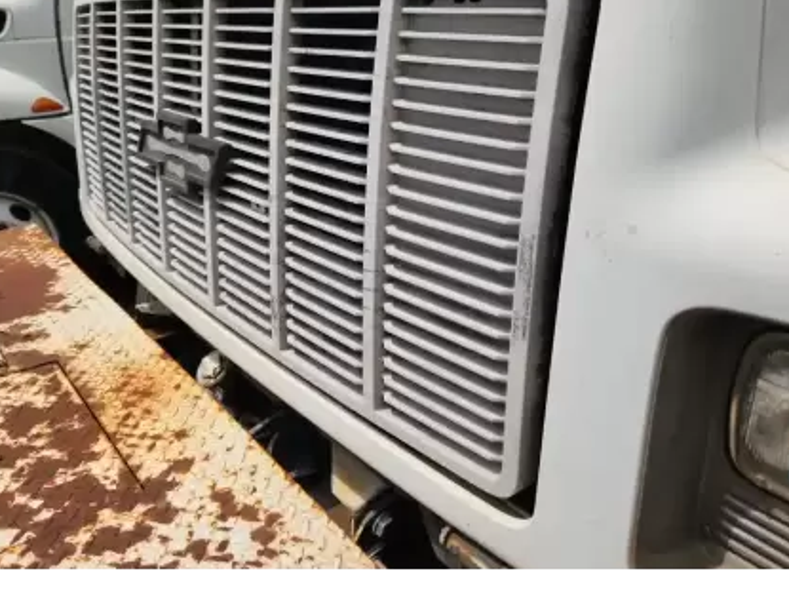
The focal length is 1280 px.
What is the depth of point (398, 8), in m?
1.636
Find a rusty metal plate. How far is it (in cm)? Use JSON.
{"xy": [71, 429], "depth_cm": 193.4}
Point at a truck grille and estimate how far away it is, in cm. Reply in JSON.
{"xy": [354, 179], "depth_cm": 172.5}
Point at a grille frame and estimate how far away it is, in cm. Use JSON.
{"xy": [375, 185], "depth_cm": 168.1}
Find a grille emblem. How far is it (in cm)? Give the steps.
Position in the image: (183, 153)
Edge pixels: (141, 120), (217, 181)
Size in pixels = sqrt((217 - 141)**2 + (181 - 120)**2) = 97 px
True size ~ 15.9 cm
Depth = focal length * true size / size in pixels = 1280 * 15.9 / 97 = 209.8 cm
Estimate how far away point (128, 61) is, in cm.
233.6
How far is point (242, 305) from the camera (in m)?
2.042
